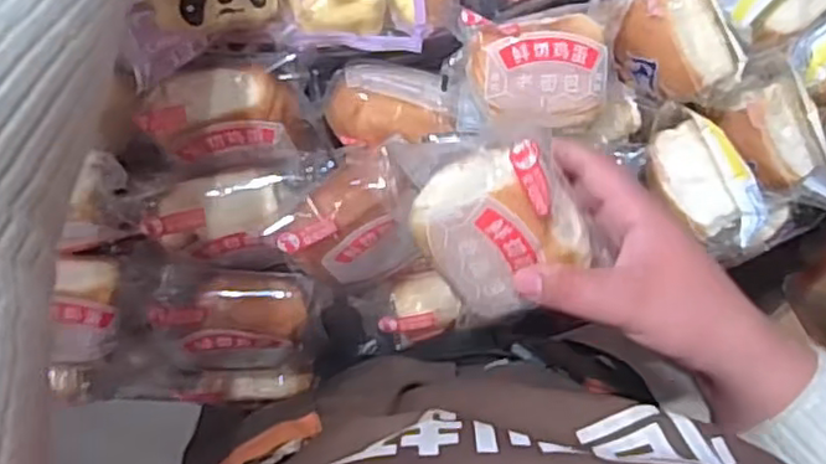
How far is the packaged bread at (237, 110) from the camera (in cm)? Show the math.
Edges: (135, 121), (305, 98)
Physical span: about 11.4 cm
Span in pixels = sqrt((305 - 135)^2 + (121 - 98)^2) = 172 px
Focal length: about 790 px
Distance from the camera = focal length * physical span / span in pixels = 790 * 11.4 / 172 = 52.4 cm
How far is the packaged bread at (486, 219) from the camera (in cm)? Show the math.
Edges: (412, 150), (499, 320)
Physical span: about 9.7 cm
Span in pixels = sqrt((499 - 412)^2 + (320 - 150)^2) = 191 px
Distance from the camera = focal length * physical span / span in pixels = 790 * 9.7 / 191 = 40.1 cm
